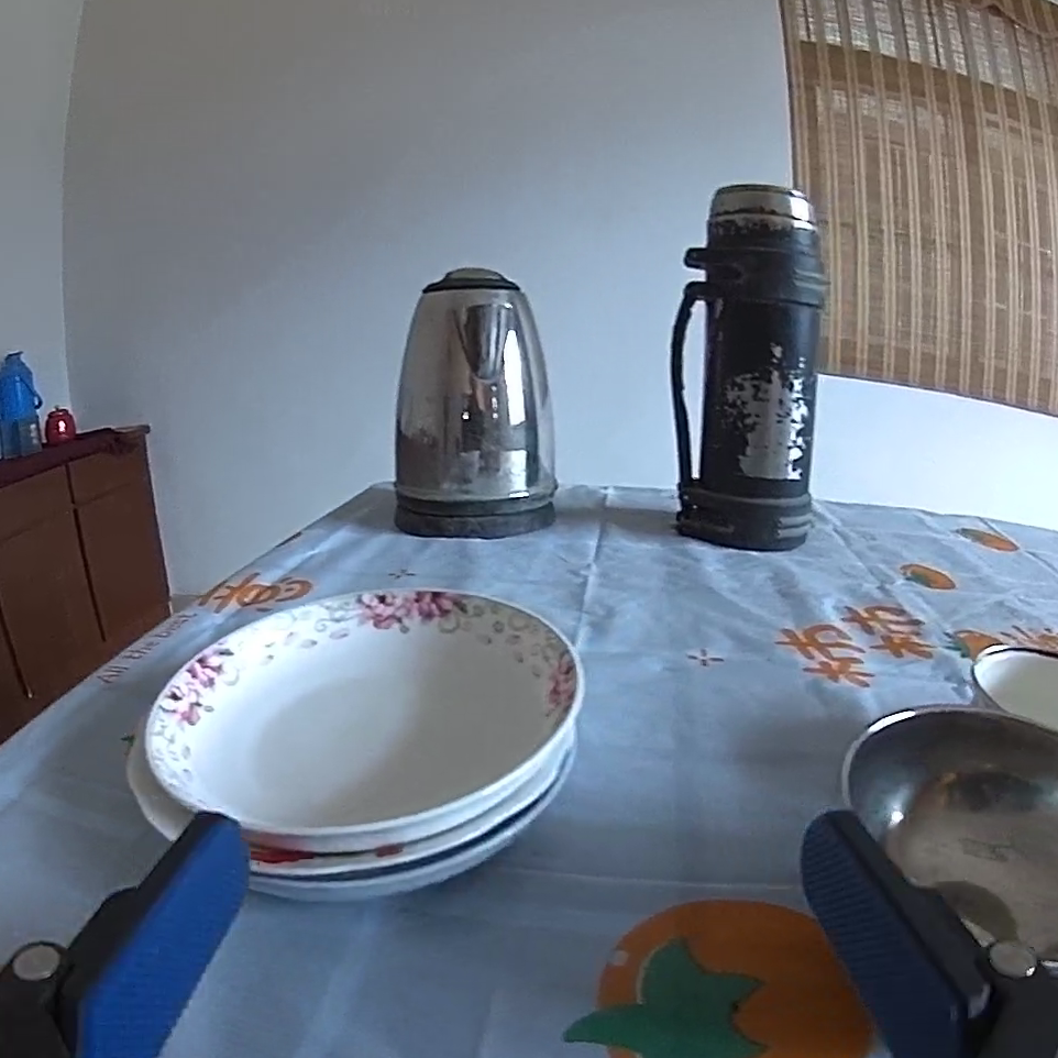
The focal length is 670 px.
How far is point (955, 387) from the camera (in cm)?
156.3
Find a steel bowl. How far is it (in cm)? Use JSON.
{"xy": [1038, 844], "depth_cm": 17.5}
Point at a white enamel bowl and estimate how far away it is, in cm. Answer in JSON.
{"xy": [361, 719], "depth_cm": 29.1}
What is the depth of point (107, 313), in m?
1.938
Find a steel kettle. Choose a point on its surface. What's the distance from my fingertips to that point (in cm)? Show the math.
Where the fingertips would meet: pixel (520, 801), depth ≈ 13.1 cm
Steel kettle: pixel (476, 407), depth ≈ 57.5 cm
Ahead = object depth − fingertip depth = 57.5 − 13.1 = 44.4 cm
Right of the fingertips ≈ -4.0 cm
Down from the fingertips ≈ -22.8 cm
Distance = √(ahead² + right² + down²) = √(44.4² + (-4.0)² + (-22.8)²) = 50.1 cm
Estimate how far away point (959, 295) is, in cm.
145.5
